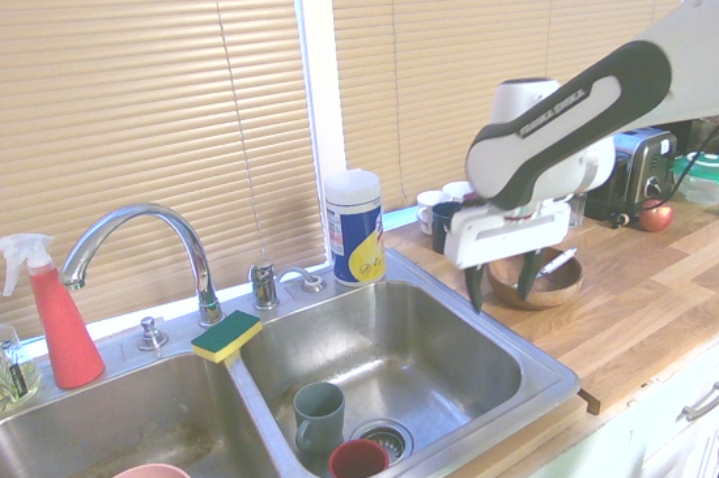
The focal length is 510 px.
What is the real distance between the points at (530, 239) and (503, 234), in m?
0.051
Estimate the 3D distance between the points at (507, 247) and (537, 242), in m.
0.054
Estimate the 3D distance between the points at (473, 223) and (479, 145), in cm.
15.6
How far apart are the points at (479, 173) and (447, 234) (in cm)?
17.0
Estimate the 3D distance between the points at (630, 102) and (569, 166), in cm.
14.6
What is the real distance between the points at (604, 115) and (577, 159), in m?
0.129
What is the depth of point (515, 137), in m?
0.527
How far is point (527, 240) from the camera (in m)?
0.749
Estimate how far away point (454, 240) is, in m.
0.704
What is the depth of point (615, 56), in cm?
43.1
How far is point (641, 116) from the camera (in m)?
0.431
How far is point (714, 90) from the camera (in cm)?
40.0
